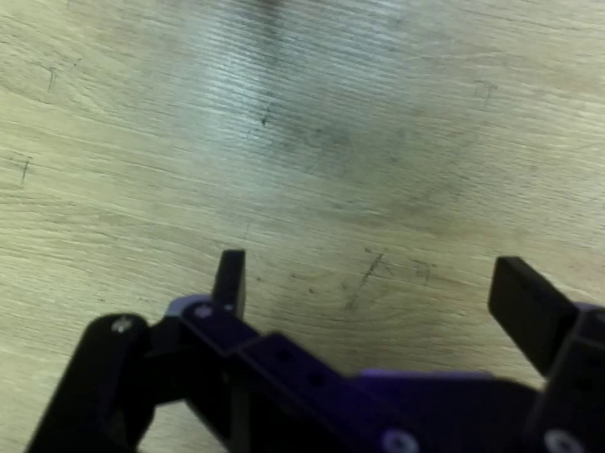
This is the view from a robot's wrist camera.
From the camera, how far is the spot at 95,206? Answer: 12in
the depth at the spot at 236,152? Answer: 12in
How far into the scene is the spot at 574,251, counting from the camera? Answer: 12in
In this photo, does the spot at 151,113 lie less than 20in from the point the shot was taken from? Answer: Yep
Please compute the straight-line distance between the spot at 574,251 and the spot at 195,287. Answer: 10in
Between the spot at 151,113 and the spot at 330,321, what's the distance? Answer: 7in
